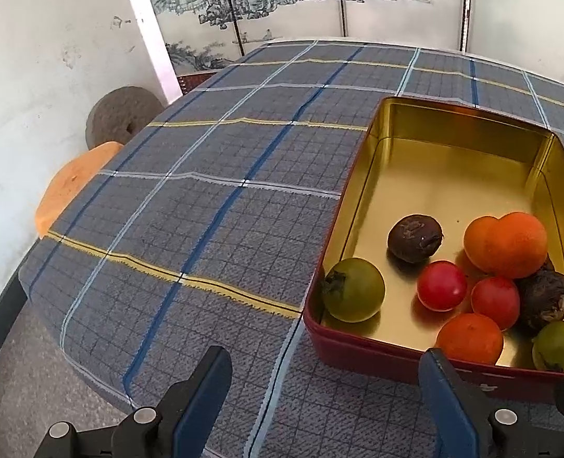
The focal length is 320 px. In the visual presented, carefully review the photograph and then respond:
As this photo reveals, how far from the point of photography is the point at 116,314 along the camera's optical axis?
230 millimetres

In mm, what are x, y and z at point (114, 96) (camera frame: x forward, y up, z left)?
(1327, 663, 834)

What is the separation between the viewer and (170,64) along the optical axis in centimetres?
153.9

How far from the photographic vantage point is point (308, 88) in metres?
0.42

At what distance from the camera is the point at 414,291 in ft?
0.63

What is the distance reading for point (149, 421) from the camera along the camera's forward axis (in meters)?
0.07

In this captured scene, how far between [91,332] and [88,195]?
0.21 meters

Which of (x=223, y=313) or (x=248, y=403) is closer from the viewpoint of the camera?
(x=248, y=403)

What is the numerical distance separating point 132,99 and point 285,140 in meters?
1.44

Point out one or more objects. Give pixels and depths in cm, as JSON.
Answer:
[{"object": "checked tablecloth", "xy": [197, 206], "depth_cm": 29.2}]

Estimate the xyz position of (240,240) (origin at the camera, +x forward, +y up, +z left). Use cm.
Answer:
(25.1, -0.8, 3.3)

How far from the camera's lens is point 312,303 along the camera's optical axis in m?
0.15

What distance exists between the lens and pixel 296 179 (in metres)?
0.29

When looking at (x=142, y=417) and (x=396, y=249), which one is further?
(x=396, y=249)

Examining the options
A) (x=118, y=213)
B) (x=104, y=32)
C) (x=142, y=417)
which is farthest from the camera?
(x=104, y=32)

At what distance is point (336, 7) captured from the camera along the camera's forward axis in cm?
97.6

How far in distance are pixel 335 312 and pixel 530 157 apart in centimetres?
25.2

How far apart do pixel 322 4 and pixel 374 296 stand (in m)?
1.22
